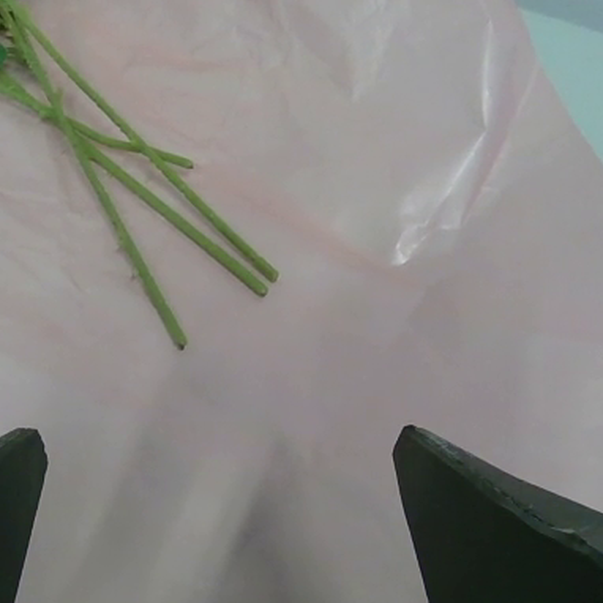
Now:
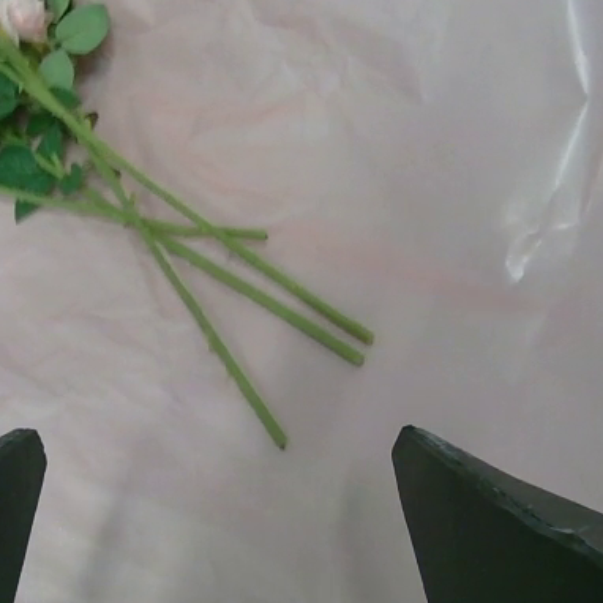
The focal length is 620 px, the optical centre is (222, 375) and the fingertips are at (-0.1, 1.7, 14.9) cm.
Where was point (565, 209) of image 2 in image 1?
[451, 213]
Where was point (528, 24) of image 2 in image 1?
[452, 56]
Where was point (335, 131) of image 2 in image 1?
[269, 101]
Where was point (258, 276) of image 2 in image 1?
[176, 199]
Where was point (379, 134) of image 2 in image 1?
[309, 114]
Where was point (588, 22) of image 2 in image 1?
[495, 71]
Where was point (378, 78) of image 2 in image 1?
[318, 66]
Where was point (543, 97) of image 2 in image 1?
[450, 119]
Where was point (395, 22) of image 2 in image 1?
[346, 22]
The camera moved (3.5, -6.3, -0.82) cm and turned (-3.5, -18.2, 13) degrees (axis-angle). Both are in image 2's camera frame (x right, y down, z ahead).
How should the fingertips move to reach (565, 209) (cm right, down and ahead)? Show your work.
Same point in image 1: (451, 213)
Lens distortion: small
With the camera's turn undone = (451, 213) rotated by (3.5, 18.2, -13) degrees = (661, 54)
Shift in y = 54 - 209 = -155 px
Pixels from centre = 54 - 375 = -321 px
Depth = (focal length * move down - pixels from centre * move ahead) / shift = (620 * (-6.3) - (-321) * (-0.82)) / (-155) = (-3906 - 263.22) / (-155) = -4169.22 / (-155) = 26.9 cm
Right of the camera ≈ 15.1 cm
Down from the camera ≈ -7.3 cm
Offset = (right, down, depth) - fingertips = (15.1, -7.3, 26.9) - (-0.1, 1.7, 14.9) = (15.2, -9.0, 12.0) cm
Is that point where the fingertips would close? no
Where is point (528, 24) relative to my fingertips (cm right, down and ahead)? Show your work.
Same point in image 1: (452, 56)
Lens distortion: small
With the camera's turn undone = (452, 56) rotated by (3.5, 18.2, -13) degrees = (621, -135)
Shift in y = -135 - 24 = -159 px
Pixels from centre = -135 - 375 = -510 px
Depth = (focal length * move down - pixels from centre * move ahead) / shift = (620 * (-6.3) - (-510) * (-0.82)) / (-159) = (-3906 - 418.2) / (-159) = -4324.2 / (-159) = 27.2 cm
Right of the camera ≈ 13.6 cm
Down from the camera ≈ -15.7 cm
Offset = (right, down, depth) - fingertips = (13.6, -15.7, 27.2) - (-0.1, 1.7, 14.9) = (13.7, -17.4, 12.3) cm
Is that point where the fingertips would close? no
